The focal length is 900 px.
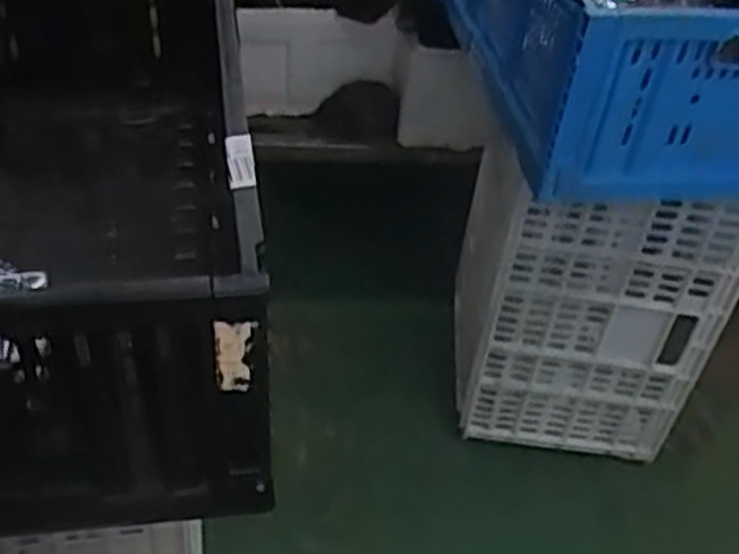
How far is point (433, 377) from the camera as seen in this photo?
5.453 ft

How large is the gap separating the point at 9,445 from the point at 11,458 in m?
0.014

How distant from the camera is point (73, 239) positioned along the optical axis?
3.015 ft

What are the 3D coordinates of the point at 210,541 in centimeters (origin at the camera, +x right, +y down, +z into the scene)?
(-24.0, 39.9, 133.2)

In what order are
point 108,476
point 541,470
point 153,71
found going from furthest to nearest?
point 541,470 > point 153,71 > point 108,476

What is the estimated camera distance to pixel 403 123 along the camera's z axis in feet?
6.323

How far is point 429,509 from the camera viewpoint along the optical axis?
1435 millimetres

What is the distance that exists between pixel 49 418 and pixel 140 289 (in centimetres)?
14.0

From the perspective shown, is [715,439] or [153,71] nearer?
[153,71]

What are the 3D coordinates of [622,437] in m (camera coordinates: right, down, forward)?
(0.419, 0.268, 1.498)

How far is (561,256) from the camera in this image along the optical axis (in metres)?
1.286

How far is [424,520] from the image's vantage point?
1.417 metres

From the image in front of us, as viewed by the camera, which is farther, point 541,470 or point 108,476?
point 541,470

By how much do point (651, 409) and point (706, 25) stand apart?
2.343 feet

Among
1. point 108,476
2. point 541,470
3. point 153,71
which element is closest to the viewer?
point 108,476

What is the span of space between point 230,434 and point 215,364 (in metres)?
0.078

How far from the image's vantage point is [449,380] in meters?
1.662

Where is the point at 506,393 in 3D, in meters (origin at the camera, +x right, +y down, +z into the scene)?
(0.223, 0.192, 1.472)

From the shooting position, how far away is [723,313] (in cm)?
131.0

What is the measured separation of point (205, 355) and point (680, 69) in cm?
65.1

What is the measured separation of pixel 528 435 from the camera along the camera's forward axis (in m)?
1.524

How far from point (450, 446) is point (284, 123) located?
0.846m
